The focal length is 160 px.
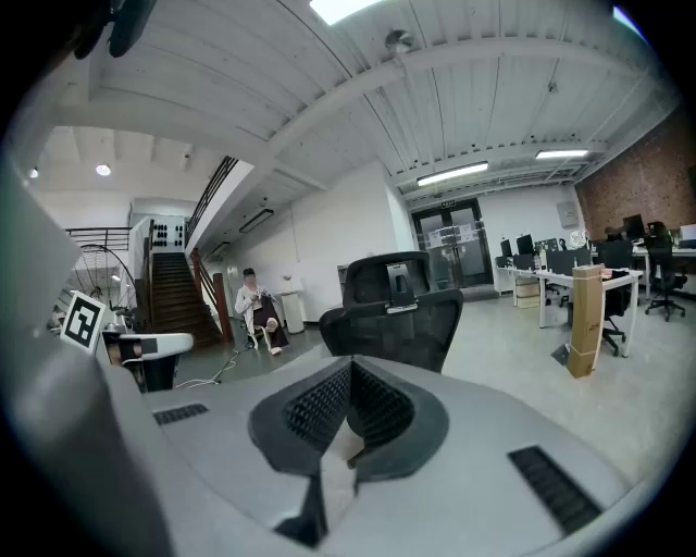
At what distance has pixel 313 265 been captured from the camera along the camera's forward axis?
9.951 feet

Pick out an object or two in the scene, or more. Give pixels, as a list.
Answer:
- person (255, 304)

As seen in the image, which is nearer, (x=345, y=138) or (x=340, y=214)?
(x=345, y=138)

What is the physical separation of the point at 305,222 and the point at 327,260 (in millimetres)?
945

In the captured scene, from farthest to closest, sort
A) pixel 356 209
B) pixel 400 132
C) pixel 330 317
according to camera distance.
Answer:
pixel 356 209, pixel 400 132, pixel 330 317

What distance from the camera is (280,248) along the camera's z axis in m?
3.48

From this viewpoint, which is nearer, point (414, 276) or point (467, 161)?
point (414, 276)

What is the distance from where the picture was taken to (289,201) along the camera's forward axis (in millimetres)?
3220

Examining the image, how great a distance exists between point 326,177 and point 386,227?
146.1 cm

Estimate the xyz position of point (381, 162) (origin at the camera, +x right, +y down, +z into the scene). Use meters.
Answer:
(0.495, -1.867, 2.366)

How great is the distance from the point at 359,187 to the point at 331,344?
257.1 centimetres

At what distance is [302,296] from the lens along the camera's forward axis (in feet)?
10.61

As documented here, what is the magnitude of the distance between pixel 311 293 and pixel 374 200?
2006 millimetres

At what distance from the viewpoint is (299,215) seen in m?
3.13

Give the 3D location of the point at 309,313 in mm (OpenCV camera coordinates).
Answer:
(-836, 758, 3192)

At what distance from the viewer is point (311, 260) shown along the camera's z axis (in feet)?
9.99

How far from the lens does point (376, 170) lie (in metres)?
2.32

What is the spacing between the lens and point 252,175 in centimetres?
186.6
